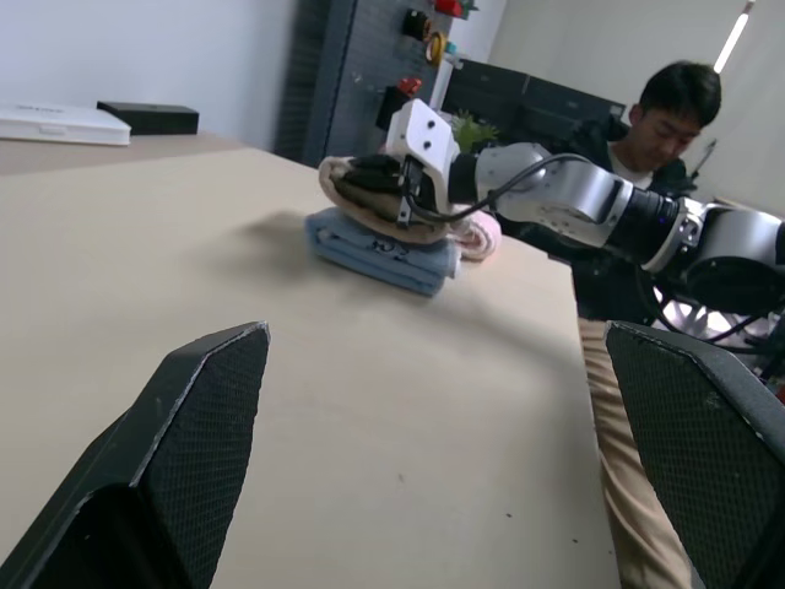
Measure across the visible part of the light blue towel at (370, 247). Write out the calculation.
Real span ≈ 15.5 cm
Opposite edges: (305, 229), (455, 272)
Span in the image = √((455 - 305)² + (272 - 229)²) = 156 px
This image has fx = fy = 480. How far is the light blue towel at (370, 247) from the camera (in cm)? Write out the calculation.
Distance from the camera = focal length · real span / span in the image = 480 · 15.5 / 156 = 47.7 cm
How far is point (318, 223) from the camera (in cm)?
48.0
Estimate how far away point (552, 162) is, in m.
0.401
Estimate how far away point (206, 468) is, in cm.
7.2
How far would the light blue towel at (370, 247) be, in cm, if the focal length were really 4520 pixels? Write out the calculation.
Distance from the camera = focal length · real span / span in the image = 4520 · 15.5 / 156 = 449.1 cm
